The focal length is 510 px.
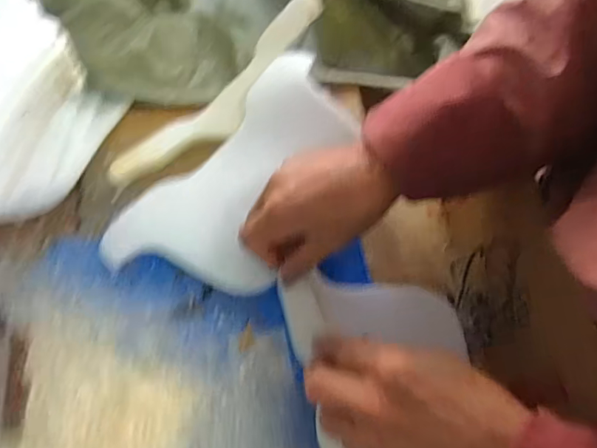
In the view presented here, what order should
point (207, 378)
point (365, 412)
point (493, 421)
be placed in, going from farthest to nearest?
point (207, 378)
point (365, 412)
point (493, 421)

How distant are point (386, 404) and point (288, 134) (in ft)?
0.80

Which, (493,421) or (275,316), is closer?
(493,421)

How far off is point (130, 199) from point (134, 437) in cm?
19.2

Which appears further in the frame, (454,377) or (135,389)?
(135,389)

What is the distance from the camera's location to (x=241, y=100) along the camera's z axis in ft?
1.59

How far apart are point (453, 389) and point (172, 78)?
1.314ft

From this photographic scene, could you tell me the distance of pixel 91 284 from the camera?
40.8cm

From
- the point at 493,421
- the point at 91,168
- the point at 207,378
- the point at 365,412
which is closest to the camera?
the point at 493,421

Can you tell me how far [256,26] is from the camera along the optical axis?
870mm

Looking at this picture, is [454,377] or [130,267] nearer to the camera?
[454,377]

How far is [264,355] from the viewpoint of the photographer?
40.2cm

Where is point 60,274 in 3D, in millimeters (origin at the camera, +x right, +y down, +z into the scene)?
(-189, 40, 411)

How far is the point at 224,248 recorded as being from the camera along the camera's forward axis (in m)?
0.42

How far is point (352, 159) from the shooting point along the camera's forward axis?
35.7cm

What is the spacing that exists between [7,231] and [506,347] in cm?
42.6

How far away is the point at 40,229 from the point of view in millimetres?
433

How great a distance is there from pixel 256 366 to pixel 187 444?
0.237 feet

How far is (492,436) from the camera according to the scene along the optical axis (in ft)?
0.90

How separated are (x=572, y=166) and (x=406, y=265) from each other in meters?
0.20

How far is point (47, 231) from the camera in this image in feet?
1.42

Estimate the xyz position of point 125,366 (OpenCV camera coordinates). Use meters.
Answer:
(-0.130, 0.106, 0.387)

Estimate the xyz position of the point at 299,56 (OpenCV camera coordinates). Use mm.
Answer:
(1, -162, 488)
